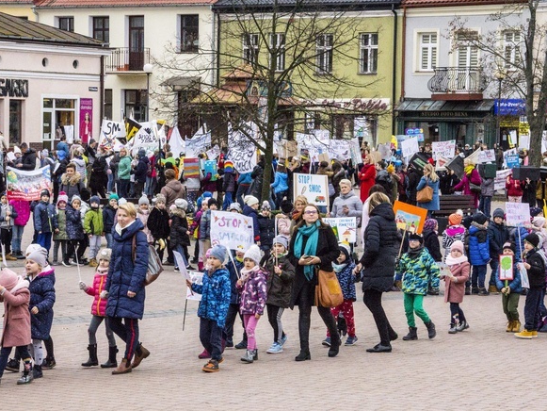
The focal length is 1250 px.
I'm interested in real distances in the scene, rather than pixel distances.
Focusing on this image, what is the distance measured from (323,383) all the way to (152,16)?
150 ft

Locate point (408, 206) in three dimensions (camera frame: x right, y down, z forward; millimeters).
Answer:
(1905, 20, 17669)

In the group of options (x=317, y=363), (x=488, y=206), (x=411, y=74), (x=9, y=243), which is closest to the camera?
(x=317, y=363)

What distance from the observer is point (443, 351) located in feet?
47.1

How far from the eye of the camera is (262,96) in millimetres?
28880

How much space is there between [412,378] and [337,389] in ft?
3.32

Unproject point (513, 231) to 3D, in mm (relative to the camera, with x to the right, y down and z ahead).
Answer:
(3721, 401, 19384)

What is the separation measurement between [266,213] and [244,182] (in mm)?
9191

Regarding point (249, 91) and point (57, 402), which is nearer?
point (57, 402)

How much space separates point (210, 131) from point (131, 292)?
16.6 m

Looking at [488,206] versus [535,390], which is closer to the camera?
[535,390]

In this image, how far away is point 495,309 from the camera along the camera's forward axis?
18131mm

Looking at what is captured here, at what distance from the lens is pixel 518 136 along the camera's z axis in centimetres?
4938

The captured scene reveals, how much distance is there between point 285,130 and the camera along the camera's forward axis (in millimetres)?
31563

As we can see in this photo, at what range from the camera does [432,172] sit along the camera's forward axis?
24.9 metres

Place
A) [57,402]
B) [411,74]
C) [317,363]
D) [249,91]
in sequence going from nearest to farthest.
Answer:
1. [57,402]
2. [317,363]
3. [249,91]
4. [411,74]

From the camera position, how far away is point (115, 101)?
5676 cm

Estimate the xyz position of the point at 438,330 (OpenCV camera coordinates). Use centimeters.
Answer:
(212, 161, 1610)

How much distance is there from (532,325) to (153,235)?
832 cm

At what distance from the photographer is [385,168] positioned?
3091 cm

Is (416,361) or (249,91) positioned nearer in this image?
(416,361)

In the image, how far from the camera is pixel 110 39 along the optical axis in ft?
188

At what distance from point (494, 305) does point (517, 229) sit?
1.37 m
